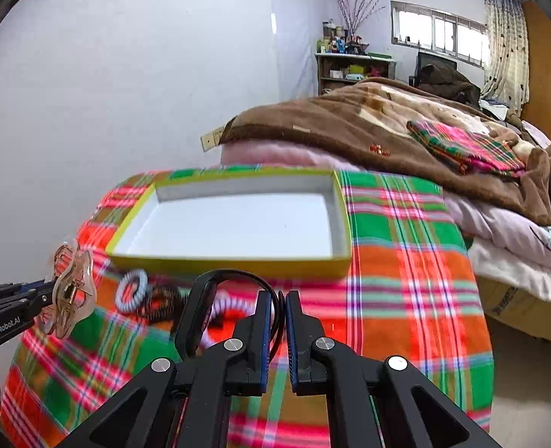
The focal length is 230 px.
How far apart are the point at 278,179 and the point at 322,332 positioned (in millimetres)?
256

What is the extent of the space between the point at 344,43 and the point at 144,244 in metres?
2.410

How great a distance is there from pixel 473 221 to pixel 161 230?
563 mm

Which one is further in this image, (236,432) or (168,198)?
(168,198)

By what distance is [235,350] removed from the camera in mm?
72

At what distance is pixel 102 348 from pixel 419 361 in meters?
0.303

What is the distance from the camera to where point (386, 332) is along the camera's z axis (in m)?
0.166

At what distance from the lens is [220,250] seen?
0.841 ft

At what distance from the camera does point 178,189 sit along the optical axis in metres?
0.340

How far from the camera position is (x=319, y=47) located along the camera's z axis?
1.774 meters

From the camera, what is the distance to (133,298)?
20.0cm

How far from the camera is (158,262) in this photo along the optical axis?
0.724 ft

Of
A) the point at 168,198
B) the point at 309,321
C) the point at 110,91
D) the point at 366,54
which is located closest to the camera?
the point at 309,321

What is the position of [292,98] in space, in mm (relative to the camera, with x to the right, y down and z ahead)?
(136, -1048, 1743)

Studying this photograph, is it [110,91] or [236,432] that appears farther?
[110,91]

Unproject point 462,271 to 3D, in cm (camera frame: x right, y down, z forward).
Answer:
(21.1, 4.9, 19.7)

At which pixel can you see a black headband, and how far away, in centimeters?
[209,300], 12.4 centimeters

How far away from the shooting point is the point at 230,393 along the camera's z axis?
2.42 inches
